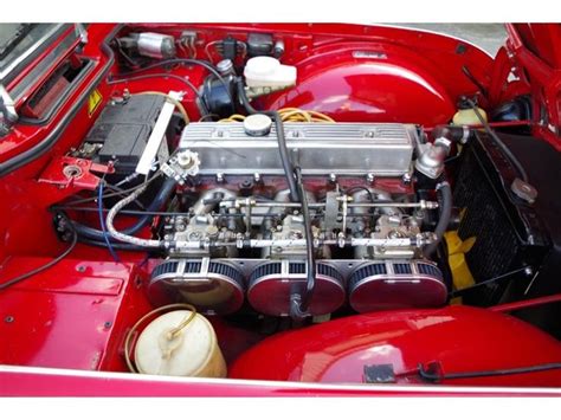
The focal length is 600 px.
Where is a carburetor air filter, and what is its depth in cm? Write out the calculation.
Position in the image: (397, 285)
Edges: (349, 288), (444, 284)
Span in pixels = √((444 - 349)² + (288 - 284)²) = 95 px
Physical span ≈ 19.6 cm
Distance = focal length × physical span / span in pixels = 600 × 19.6 / 95 = 123.8 cm
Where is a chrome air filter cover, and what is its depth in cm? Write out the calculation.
Position in the image: (294, 282)
Edges: (249, 286), (343, 289)
Span in pixels = √((343 - 249)² + (289 - 286)²) = 94 px
Physical span ≈ 19.6 cm
Distance = focal length × physical span / span in pixels = 600 × 19.6 / 94 = 125.1 cm
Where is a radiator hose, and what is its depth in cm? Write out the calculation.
Position in the image: (443, 215)
Edges: (431, 254), (447, 182)
Span in pixels = √((447 - 431)² + (254 - 182)²) = 74 px
Physical span ≈ 15.8 cm
Distance = focal length × physical span / span in pixels = 600 × 15.8 / 74 = 128.1 cm
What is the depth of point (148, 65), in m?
1.829
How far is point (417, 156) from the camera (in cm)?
138.2
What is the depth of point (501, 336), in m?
1.155
